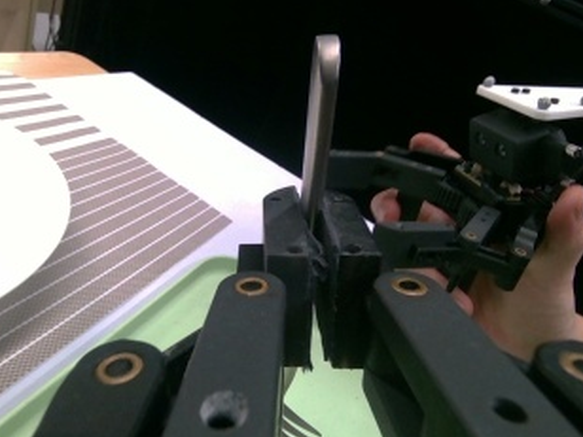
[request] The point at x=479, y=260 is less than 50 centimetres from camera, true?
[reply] yep
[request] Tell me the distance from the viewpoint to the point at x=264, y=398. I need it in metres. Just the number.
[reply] 0.050
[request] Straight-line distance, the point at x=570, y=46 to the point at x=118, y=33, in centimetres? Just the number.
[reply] 120.3
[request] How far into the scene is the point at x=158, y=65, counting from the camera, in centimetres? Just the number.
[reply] 122.9
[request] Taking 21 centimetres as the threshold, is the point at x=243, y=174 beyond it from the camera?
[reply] yep
